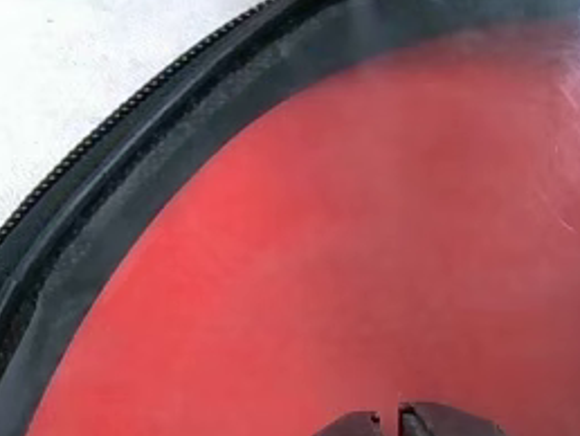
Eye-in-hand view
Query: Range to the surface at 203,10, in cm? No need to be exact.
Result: Roughly 16 centimeters.
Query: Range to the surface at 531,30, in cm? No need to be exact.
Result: Roughly 15 centimeters.
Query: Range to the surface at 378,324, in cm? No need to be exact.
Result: Roughly 12 centimeters.
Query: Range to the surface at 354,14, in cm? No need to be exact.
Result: Roughly 15 centimeters.
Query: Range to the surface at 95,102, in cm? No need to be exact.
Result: Roughly 15 centimeters.
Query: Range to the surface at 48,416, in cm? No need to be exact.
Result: Roughly 10 centimeters.
